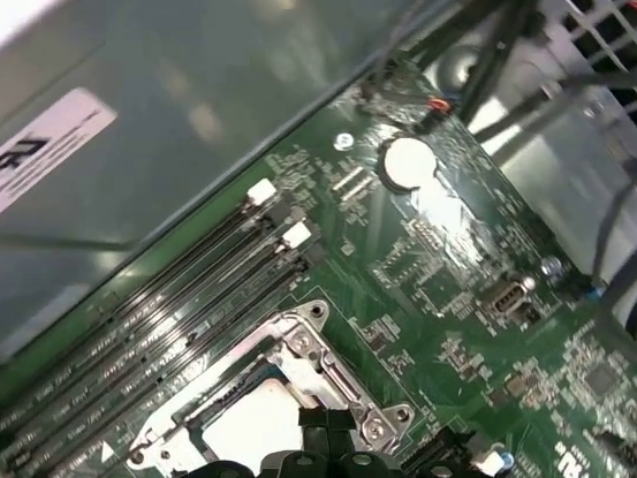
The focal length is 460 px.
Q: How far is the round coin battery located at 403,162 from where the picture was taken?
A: 18.6 cm
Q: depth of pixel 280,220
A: 17.0 cm
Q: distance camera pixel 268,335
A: 18.3 cm
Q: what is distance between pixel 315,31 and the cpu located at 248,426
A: 14.2 cm
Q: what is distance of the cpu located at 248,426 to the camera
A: 17.6 cm
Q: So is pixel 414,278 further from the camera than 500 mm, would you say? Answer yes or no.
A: no
